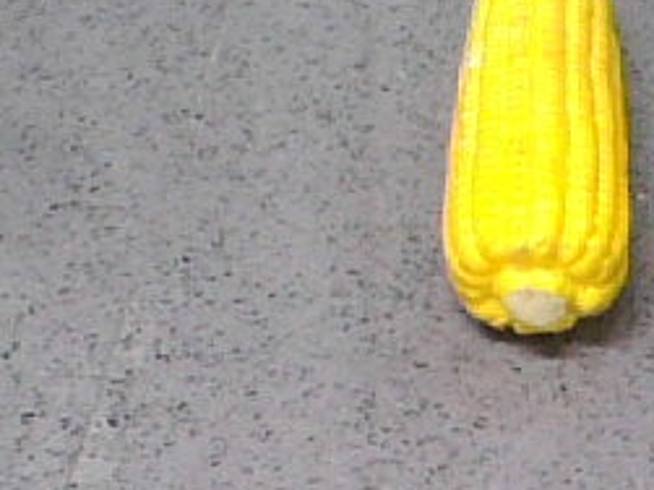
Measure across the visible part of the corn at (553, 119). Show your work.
Actual span ≈ 4.9 cm
Opposite edges: (454, 119), (626, 119)
Span in pixels = 626 − 454 = 172 px
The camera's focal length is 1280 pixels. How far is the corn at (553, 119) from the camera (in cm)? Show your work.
Distance from the camera = focal length × actual span ÷ span in pixels = 1280 × 4.9 ÷ 172 = 36.5 cm
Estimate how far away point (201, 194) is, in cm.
39.4
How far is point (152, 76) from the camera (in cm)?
42.7
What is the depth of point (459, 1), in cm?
46.0
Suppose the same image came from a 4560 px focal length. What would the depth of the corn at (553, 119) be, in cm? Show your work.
Distance from the camera = focal length × actual span ÷ span in pixels = 4560 × 4.9 ÷ 172 = 129.9 cm
